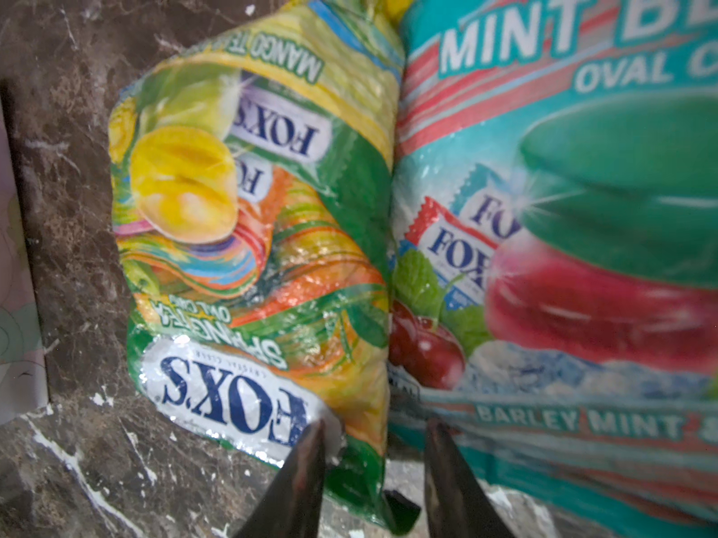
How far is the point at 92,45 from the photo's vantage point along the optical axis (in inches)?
6.54

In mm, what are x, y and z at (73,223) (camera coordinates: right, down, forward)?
(-170, -26, 189)

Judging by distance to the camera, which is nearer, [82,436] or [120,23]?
[120,23]

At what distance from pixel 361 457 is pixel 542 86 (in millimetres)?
96

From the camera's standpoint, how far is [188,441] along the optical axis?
165mm

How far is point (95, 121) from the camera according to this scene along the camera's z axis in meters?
0.17

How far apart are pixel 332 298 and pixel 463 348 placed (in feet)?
0.12

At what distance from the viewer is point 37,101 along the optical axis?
0.19 metres

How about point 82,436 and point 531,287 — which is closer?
point 531,287

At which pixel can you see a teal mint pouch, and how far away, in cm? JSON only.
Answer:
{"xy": [597, 233], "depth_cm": 5.7}

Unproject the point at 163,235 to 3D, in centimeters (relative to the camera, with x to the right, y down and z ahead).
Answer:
(-5.3, -0.9, 8.6)

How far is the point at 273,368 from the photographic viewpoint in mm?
84

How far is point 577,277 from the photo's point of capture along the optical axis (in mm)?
60

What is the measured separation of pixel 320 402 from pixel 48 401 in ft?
0.84

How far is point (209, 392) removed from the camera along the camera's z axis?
94 millimetres

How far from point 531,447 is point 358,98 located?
9.0cm

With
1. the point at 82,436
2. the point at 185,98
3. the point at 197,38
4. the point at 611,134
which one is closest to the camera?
the point at 611,134

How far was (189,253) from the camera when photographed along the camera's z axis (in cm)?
8.4

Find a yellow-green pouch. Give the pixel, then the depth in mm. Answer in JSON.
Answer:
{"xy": [260, 233], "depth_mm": 76}
